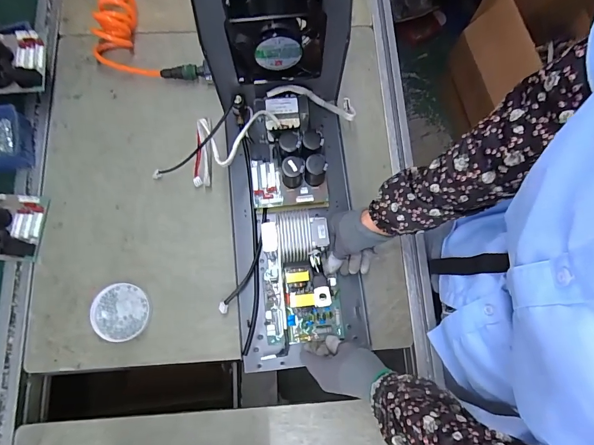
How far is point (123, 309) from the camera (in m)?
0.562
